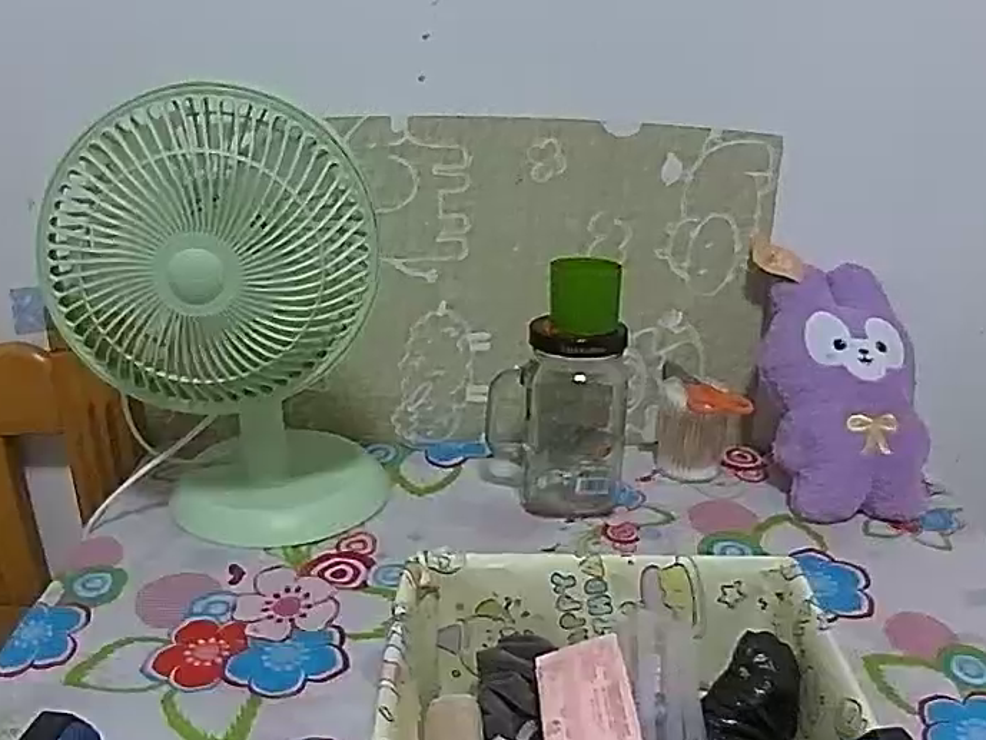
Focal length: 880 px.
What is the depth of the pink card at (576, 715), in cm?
36.0
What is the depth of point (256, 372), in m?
0.540
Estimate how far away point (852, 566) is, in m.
0.591
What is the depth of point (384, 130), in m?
0.676
